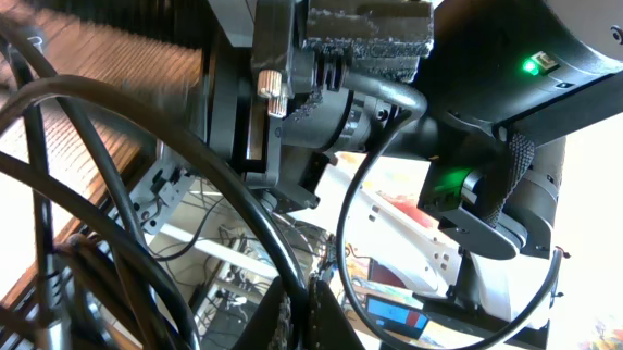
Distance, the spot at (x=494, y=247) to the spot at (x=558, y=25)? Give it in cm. 13.2cm
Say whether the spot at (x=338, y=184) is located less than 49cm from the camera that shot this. yes
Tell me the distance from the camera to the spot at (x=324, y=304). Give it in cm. 7.5cm
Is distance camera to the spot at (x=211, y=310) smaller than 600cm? yes
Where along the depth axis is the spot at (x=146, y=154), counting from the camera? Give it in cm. 34.9cm
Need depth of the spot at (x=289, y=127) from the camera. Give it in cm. 15.6cm
